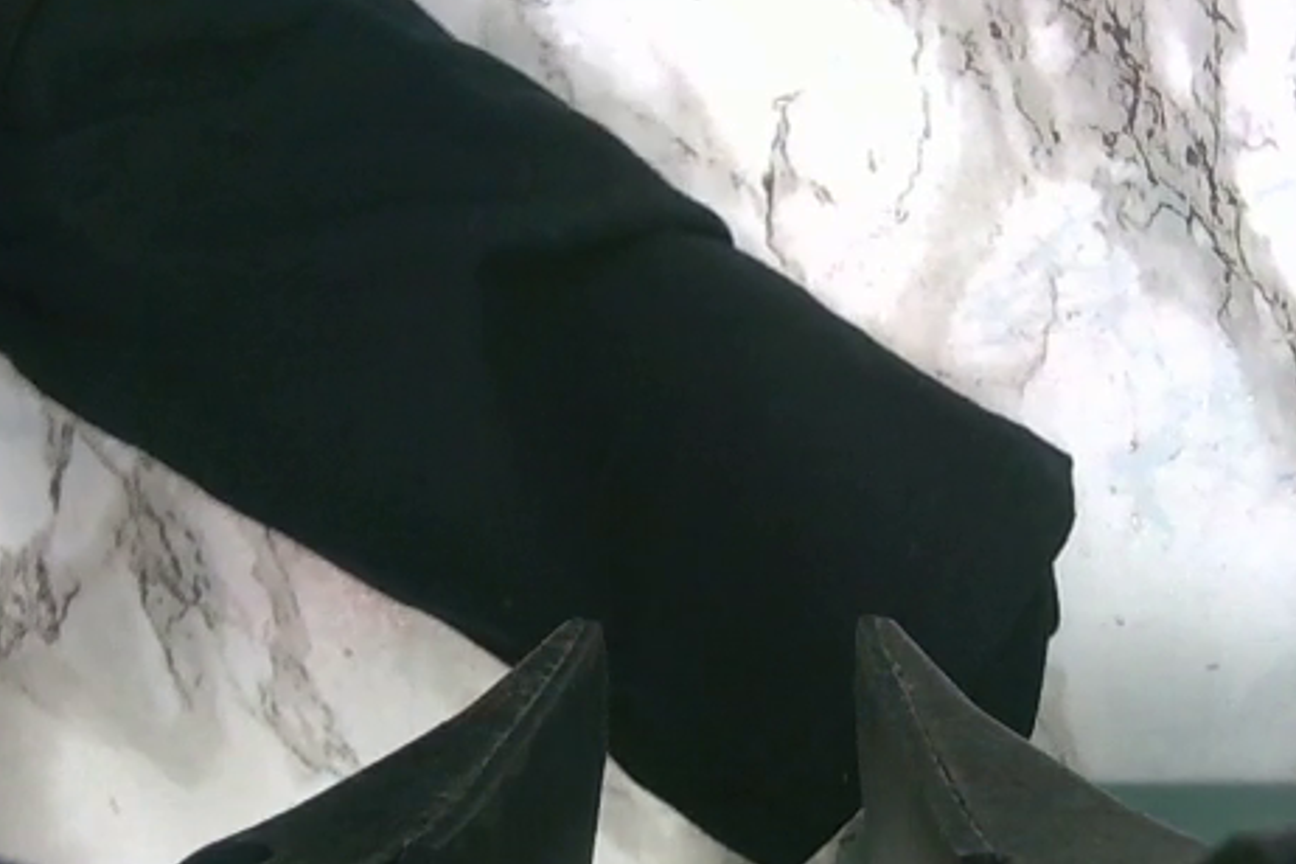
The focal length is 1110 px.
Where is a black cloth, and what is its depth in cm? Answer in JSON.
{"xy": [270, 225], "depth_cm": 17.2}
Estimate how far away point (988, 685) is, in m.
0.22
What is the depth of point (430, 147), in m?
0.17
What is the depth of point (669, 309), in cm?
18.9
